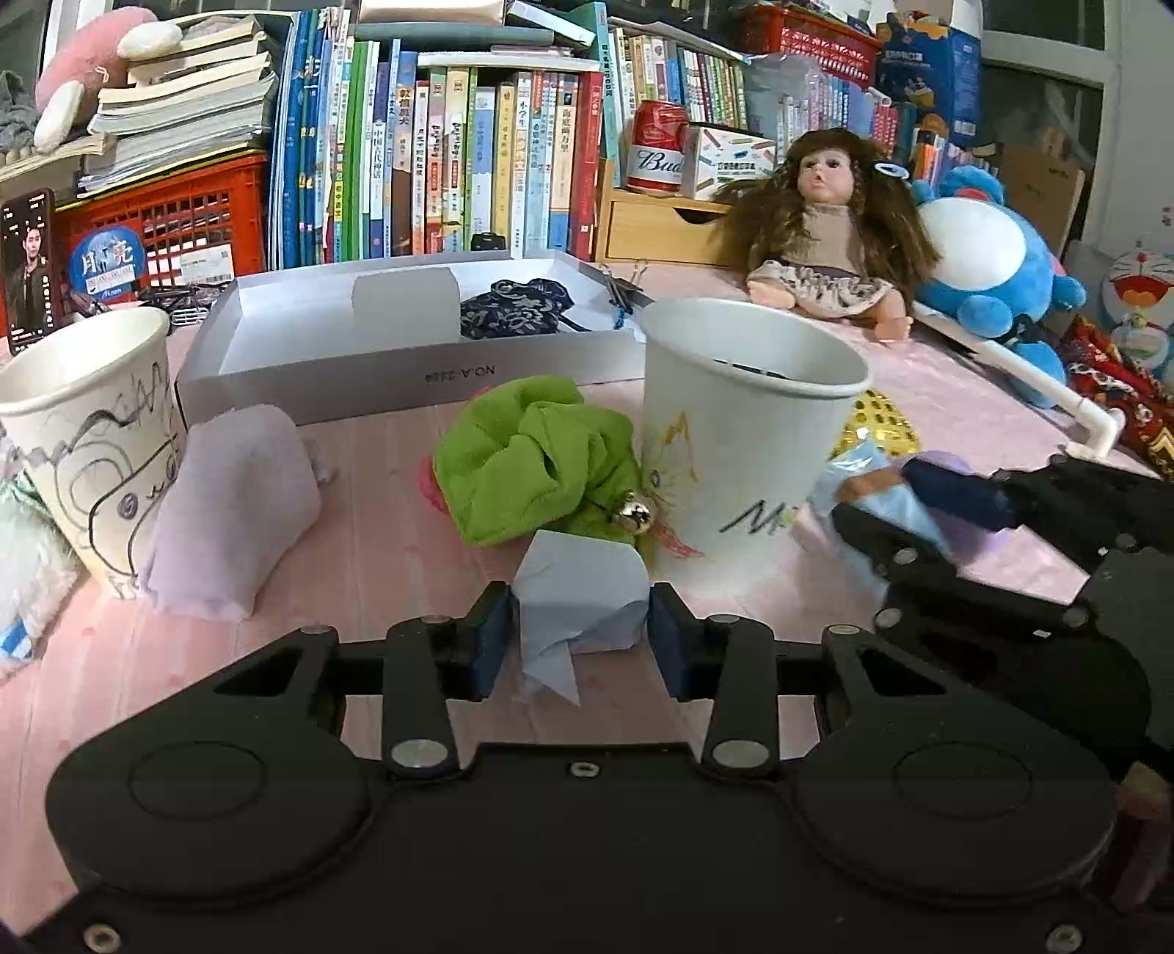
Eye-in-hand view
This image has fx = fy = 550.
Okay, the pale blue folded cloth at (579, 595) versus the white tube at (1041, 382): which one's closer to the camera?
The pale blue folded cloth
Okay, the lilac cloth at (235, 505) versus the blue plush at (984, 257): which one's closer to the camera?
The lilac cloth
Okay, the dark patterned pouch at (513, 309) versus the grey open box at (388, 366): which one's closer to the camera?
The grey open box
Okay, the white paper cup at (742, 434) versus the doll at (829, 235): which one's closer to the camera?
The white paper cup
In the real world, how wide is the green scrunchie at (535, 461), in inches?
2.8 in
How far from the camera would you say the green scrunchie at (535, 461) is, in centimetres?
16.9 cm
